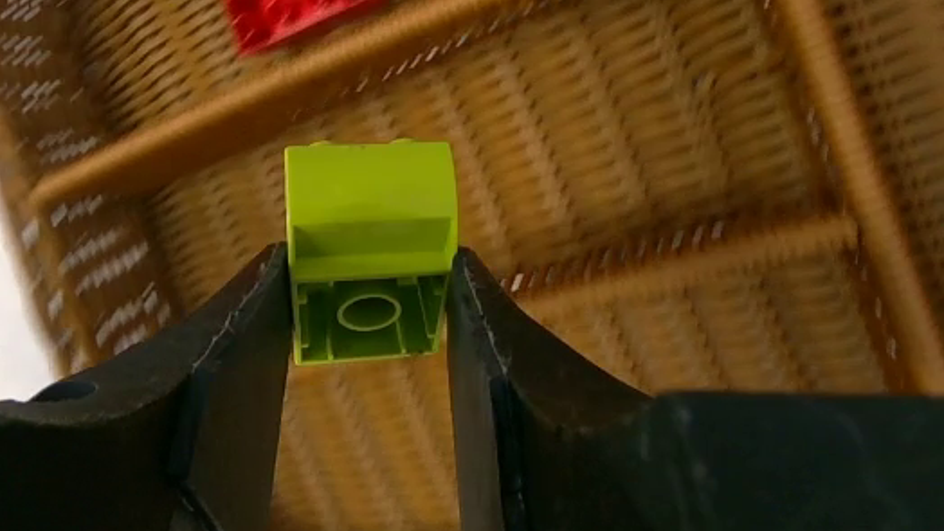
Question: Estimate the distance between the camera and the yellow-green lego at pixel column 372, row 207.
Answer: 0.131m

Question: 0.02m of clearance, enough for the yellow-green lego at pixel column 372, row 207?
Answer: no

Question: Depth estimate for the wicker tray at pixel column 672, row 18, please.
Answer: 0.215m

